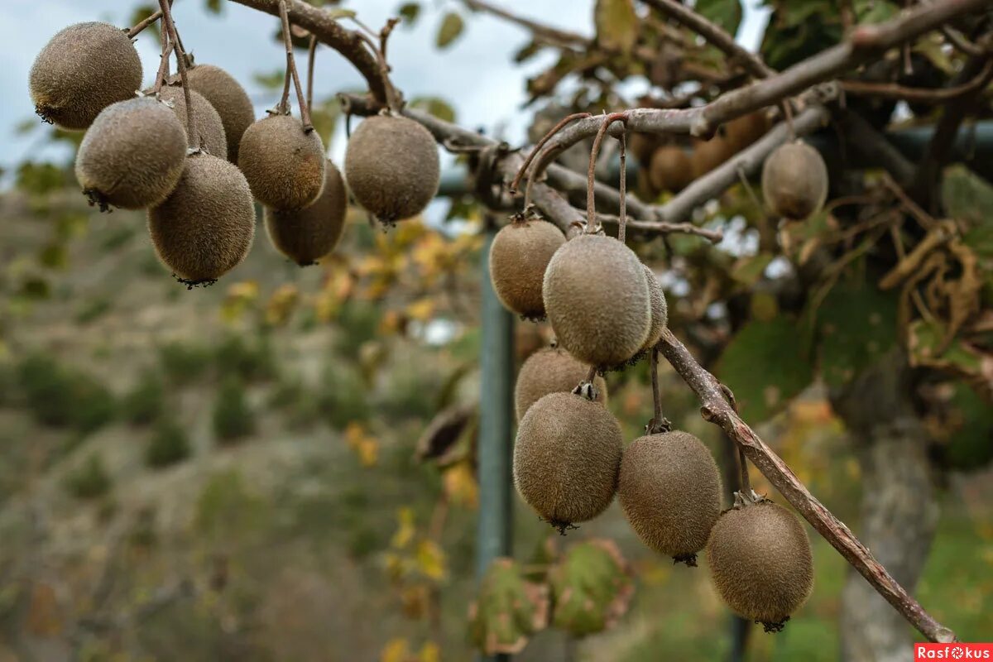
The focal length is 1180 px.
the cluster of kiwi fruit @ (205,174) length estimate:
19 cm
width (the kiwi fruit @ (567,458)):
5 cm
